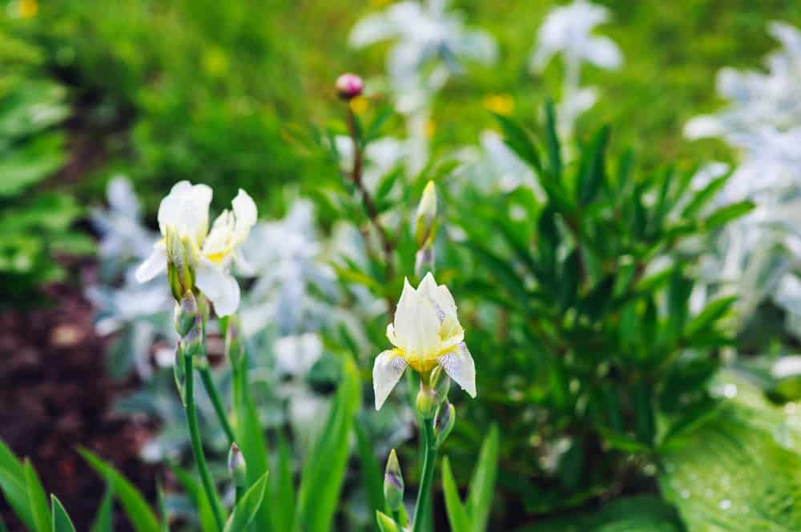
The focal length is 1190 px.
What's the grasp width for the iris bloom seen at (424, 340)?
roughly 6.0 cm
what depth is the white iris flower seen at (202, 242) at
roughly 88.0 cm
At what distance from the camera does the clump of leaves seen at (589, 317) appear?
roughly 112.9 cm
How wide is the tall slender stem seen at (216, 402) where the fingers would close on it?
roughly 0.7 cm
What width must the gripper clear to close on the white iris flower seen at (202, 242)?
roughly 9.3 cm
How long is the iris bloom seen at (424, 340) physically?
roughly 9.3 cm
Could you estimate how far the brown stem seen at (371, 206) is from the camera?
roughly 109.3 cm
